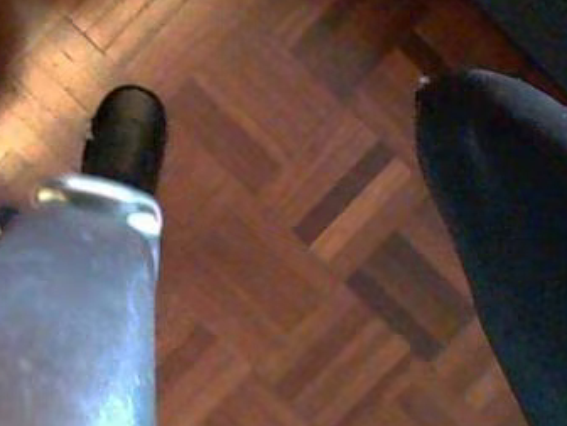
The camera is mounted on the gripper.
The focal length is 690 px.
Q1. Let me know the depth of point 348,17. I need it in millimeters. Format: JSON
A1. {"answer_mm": 634}

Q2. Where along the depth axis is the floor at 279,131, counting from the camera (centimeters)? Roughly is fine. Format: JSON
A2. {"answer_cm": 64}

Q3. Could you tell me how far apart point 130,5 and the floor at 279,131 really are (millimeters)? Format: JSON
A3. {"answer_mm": 179}

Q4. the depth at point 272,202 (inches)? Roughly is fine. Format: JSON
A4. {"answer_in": 26}

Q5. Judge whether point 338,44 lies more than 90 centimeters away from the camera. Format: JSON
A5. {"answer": false}

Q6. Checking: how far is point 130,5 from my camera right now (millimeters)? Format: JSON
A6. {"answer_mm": 604}

